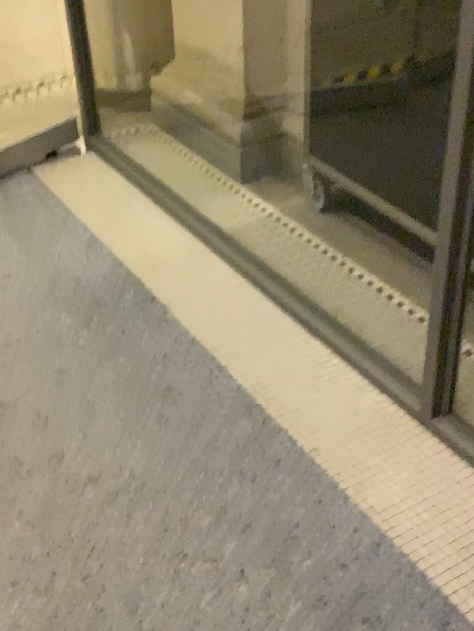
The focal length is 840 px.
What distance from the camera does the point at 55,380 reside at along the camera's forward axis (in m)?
2.05

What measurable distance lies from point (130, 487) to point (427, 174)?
924mm

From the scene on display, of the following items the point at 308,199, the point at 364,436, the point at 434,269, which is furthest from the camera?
the point at 308,199

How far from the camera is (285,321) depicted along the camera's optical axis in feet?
7.24

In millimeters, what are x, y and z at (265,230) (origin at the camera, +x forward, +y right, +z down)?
(2588, 87, -264)

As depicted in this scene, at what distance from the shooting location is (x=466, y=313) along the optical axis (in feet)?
7.44

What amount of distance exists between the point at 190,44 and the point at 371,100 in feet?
3.92

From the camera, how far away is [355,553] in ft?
5.28

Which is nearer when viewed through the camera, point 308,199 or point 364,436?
point 364,436

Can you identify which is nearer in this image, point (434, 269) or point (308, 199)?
point (434, 269)

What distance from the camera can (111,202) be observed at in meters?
2.78

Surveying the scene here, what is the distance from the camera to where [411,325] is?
2.17 meters

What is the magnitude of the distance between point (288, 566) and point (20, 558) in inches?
20.2

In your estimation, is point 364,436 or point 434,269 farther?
point 364,436

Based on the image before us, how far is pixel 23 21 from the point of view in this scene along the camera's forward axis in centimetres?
461

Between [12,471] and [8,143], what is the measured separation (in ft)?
5.48

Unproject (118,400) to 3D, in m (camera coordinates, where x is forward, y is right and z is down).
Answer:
(1.98, -0.28, 0.20)

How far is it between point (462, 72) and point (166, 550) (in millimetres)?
1036

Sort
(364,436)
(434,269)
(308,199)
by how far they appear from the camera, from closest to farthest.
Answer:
(434,269), (364,436), (308,199)

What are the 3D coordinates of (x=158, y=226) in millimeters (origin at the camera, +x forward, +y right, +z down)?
(2632, -248, -282)

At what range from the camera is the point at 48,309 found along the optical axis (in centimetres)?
229

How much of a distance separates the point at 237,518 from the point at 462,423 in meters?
0.55

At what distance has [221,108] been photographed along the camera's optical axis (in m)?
3.04
